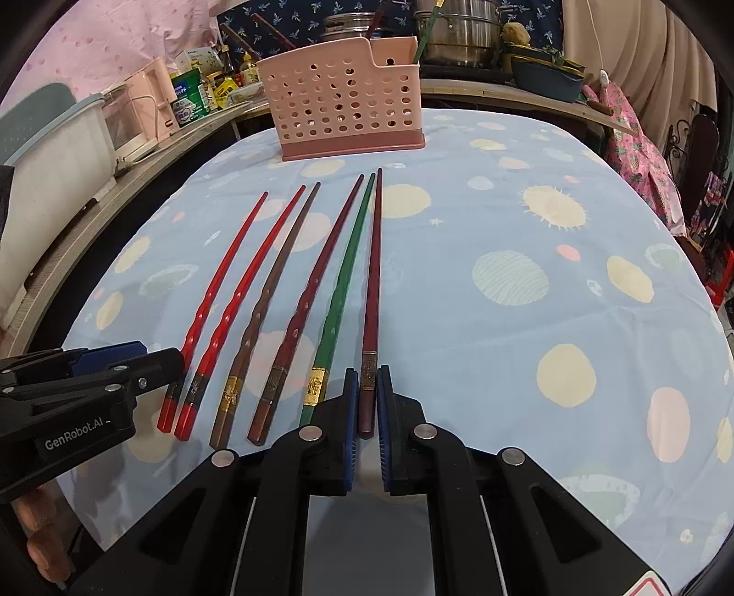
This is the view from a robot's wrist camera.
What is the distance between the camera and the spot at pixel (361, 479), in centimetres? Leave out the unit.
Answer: 10.2
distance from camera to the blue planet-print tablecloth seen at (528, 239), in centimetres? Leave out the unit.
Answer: 17.6
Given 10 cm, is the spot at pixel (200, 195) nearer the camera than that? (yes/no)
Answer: no
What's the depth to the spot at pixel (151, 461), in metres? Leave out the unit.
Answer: 0.110
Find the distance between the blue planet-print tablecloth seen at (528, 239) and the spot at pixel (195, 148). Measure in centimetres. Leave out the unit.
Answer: 61.3
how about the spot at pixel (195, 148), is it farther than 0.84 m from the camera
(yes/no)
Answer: no
